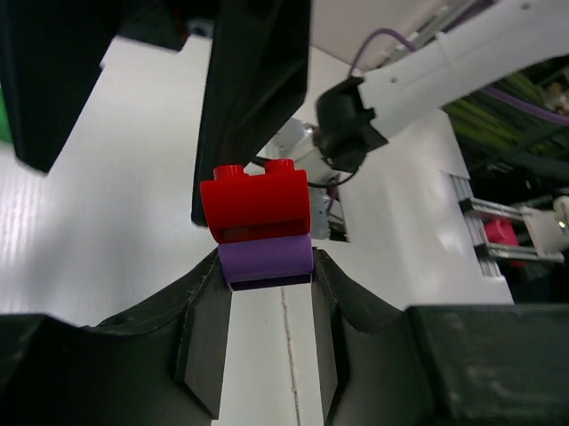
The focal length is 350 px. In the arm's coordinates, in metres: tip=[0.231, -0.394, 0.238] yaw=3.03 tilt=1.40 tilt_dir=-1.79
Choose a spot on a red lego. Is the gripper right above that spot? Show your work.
Red lego: at (247, 208)
Spot straight below the gripper: (150, 335)
Offset right in the picture ~ -0.030 m, ignoring height (the point only appears right of the landing spot because of the viewpoint)
Offset up in the picture ~ -0.003 m
Picture right, in the arm's axes = (cos(yaw), sin(yaw)) = (cos(3.03), sin(3.03)) = (-0.994, 0.111)
Picture up, in the arm's axes = (-sin(yaw), cos(yaw)) = (-0.111, -0.994)
Move = offset right * picture right + offset up * picture up = -0.030 * (-0.994, 0.111) + (-0.003) * (-0.111, -0.994) = (0.030, 0.000) m
Target = tip + move = (0.231, -0.394) + (0.030, 0.000) = (0.261, -0.394) m
Distance to move = sqrt(0.030**2 + 0.000**2) = 0.030 m
Lined up (within 0.02 m)? 0.030 >= 0.02, so no
